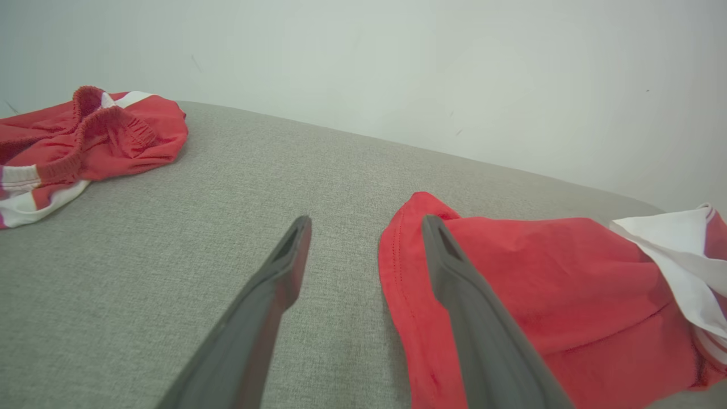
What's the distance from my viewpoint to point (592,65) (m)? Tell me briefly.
About 0.561 m.

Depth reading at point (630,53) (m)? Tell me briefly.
About 0.546 m.

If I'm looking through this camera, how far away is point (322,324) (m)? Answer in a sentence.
I'd say 0.181 m.

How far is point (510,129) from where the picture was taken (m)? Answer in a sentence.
The camera is 0.637 m from point (510,129).

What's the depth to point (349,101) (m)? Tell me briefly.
0.600 m.

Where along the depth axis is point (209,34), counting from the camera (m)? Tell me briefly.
0.526 m or so.

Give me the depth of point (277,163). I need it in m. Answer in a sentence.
I'd estimate 0.308 m.

